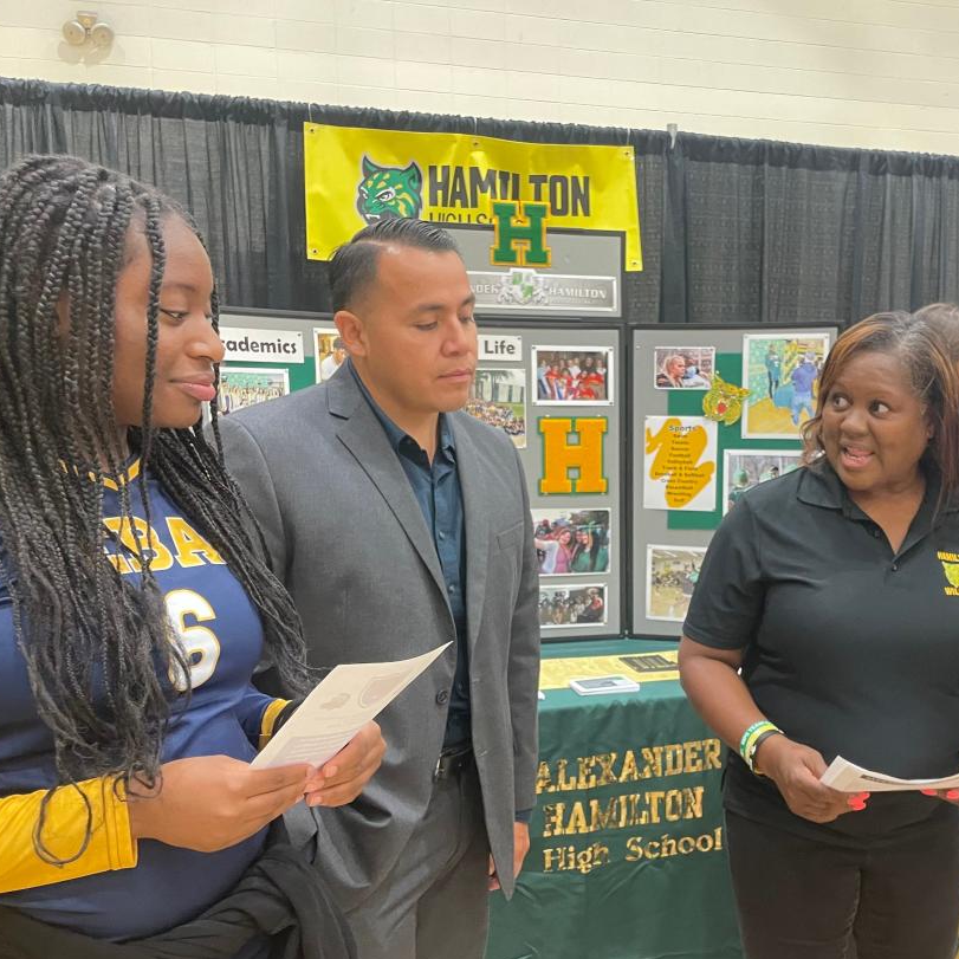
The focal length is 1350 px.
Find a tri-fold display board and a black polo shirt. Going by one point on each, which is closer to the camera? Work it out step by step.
Tri-fold display board: pixel (594, 419), depth ≈ 304.8 cm
Black polo shirt: pixel (863, 633), depth ≈ 179.1 cm
Compare the depths: 179.1 < 304.8
Closer: black polo shirt
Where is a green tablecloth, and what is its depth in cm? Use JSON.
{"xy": [628, 880], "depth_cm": 264.6}
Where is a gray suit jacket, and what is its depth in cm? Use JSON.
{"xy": [397, 608], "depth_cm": 171.9}
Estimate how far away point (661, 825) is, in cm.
266.0
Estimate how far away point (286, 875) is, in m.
1.394
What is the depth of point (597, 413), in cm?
305.1
